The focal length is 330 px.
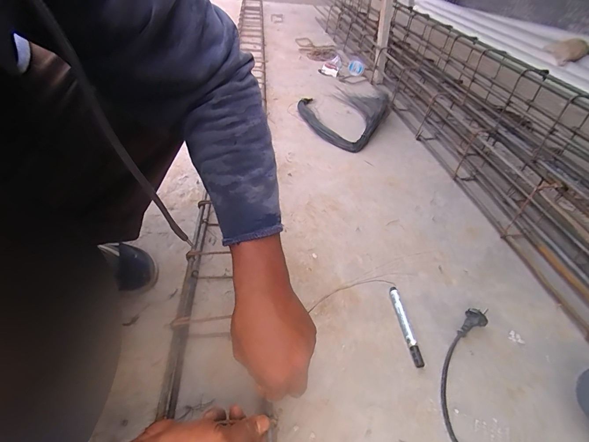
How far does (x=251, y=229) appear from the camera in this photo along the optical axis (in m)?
0.34

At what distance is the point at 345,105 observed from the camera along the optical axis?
4.140 ft

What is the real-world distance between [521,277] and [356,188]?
41.2cm

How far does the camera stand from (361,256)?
0.67m

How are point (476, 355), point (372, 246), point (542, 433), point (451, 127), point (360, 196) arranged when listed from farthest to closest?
1. point (451, 127)
2. point (360, 196)
3. point (372, 246)
4. point (476, 355)
5. point (542, 433)

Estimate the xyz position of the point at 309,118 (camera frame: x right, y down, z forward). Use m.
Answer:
(0.050, -0.350, 1.115)

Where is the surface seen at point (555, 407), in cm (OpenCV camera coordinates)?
(38.1, 27.3, 47.7)

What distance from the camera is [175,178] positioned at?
2.720ft

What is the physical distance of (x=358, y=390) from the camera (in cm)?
47.5

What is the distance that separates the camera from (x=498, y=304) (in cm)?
60.5

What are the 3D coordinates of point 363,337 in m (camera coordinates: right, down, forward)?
(0.114, 0.192, 0.538)

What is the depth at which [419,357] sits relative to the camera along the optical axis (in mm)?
515

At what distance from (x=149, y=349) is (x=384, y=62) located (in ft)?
4.66

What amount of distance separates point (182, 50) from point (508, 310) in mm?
665

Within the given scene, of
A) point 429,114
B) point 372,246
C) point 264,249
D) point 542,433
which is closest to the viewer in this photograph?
point 264,249

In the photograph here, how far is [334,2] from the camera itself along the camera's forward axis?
2171mm

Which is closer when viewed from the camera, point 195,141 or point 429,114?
point 195,141

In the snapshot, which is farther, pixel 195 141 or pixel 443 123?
pixel 443 123

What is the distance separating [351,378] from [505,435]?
0.21 m

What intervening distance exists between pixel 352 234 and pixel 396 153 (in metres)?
0.42

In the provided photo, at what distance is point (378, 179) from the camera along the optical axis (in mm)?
909

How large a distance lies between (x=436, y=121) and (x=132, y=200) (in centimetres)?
98.8

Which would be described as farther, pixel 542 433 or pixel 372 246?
pixel 372 246
